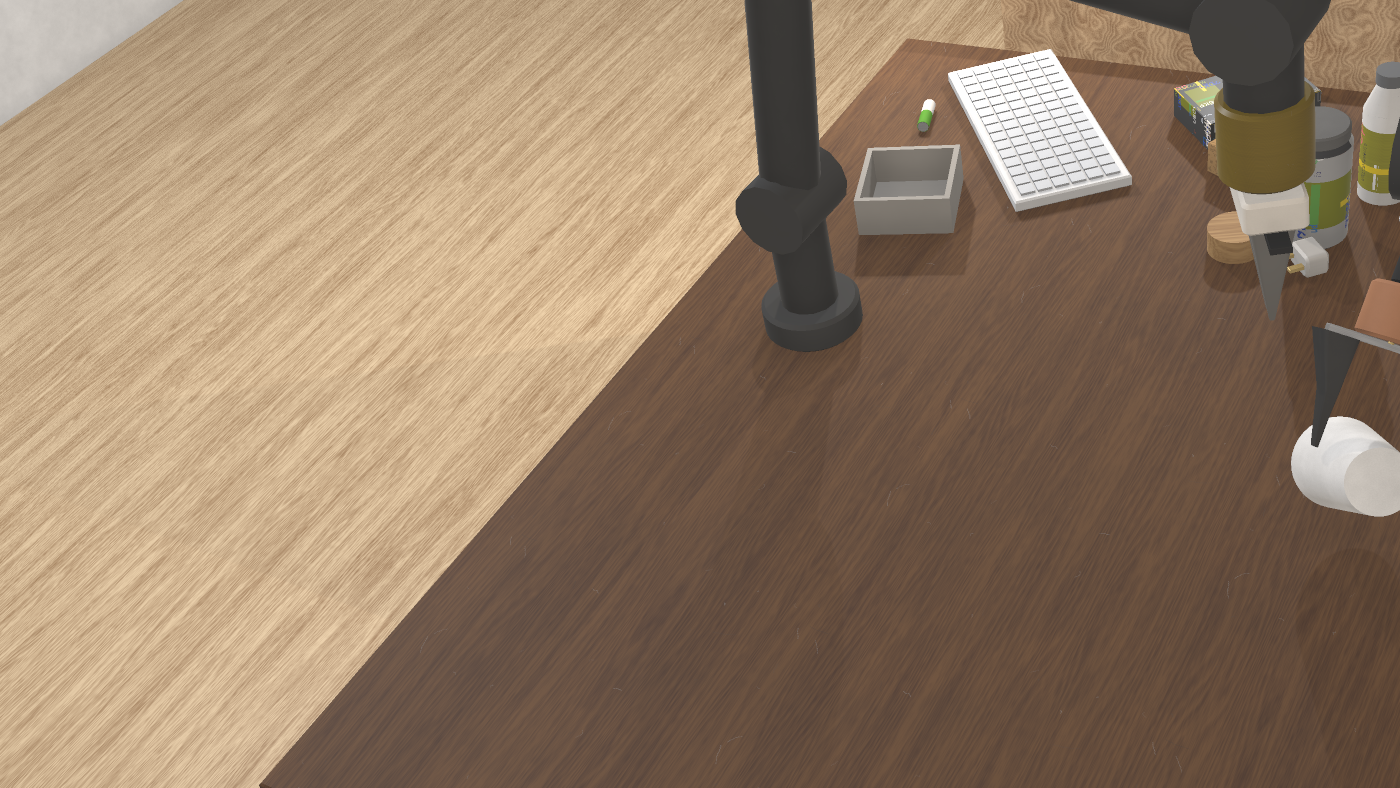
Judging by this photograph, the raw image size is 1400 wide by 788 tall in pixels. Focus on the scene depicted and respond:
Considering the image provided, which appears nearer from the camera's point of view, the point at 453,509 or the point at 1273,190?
the point at 1273,190

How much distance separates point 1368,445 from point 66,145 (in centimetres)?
320.6

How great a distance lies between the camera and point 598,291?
9.801 feet

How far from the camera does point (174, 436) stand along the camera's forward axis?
2.897 metres

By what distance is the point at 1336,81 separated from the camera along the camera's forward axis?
7.392ft

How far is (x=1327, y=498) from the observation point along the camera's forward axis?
1.368 metres

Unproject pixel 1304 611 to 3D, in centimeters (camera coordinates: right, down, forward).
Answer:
(48.8, 17.5, 136.6)

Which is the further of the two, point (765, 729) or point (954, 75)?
point (954, 75)

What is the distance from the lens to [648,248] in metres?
3.060

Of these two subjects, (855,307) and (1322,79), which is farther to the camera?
(1322,79)

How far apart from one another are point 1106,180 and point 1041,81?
0.224 meters

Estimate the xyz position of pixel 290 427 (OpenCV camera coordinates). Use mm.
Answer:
(-691, 57, 2855)

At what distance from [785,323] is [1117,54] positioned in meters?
0.941

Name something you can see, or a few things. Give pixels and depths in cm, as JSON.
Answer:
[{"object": "tray", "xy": [909, 190], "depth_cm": 191.7}, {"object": "keyboard", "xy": [1037, 131], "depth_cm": 193.6}]

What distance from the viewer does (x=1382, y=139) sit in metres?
1.694

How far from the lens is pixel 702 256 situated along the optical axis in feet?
9.873

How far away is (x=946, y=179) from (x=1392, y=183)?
2.102 feet

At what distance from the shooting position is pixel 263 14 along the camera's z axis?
4.135 meters
